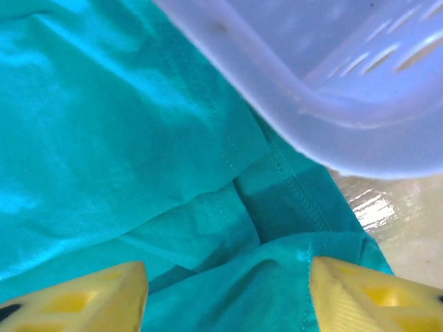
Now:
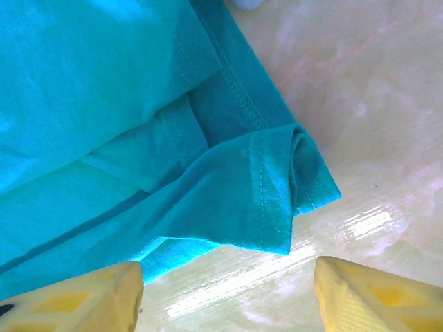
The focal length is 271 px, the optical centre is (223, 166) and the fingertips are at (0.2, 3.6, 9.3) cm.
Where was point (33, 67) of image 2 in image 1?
[60, 145]
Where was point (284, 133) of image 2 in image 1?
[352, 238]
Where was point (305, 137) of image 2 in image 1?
[372, 245]
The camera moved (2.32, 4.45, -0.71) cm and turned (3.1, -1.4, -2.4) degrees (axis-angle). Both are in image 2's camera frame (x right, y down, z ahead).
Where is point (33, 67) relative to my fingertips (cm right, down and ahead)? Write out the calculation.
Match in image 1: (60, 145)
Lens distortion: small
Without the rotation = (60, 145) rotated by (-3.1, 1.4, 2.4) degrees = (70, 153)
Parallax in y = 153 − 67 = 86 px
Pixels from centre = 153 − 166 = -13 px
Depth = (focal length × move down − pixels from centre × move ahead) ÷ parallax = (271 × 4.45 − (-13) × (-0.71)) ÷ 86 = (1205.95 − 9.23) ÷ 86 = 1196.72 ÷ 86 = 13.9 cm
Right of the camera ≈ -9.9 cm
Down from the camera ≈ -5.2 cm
Offset = (right, down, depth) − fingertips = (-9.9, -5.2, 13.9) − (0.2, 3.6, 9.3) = (-10.1, -8.8, 4.6) cm
Between the fingers? no
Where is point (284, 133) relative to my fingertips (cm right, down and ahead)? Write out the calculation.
Match in image 1: (352, 238)
Lens distortion: small
Without the rotation = (352, 238) rotated by (-3.1, 1.4, 2.4) degrees = (359, 261)
Parallax in y = 261 − 133 = 128 px
Pixels from centre = 261 − 166 = 95 px
Depth = (focal length × move down − pixels from centre × move ahead) ÷ parallax = (271 × 4.45 − 95 × (-0.71)) ÷ 128 = (1205.95 − (-67.45)) ÷ 128 = 1273.4 ÷ 128 = 9.9 cm
Right of the camera = (x − centre x) × depth ÷ focal length = (284 − 223) × 9.9 ÷ 271 = 2.2 cm
Down from the camera = (y − centre y) × depth ÷ focal length = (133 − 166) × 9.9 ÷ 271 = -1.2 cm
Offset = (right, down, depth) − fingertips = (2.2, -1.2, 9.9) − (0.2, 3.6, 9.3) = (2.0, -4.8, 0.6) cm
Between the fingers? no
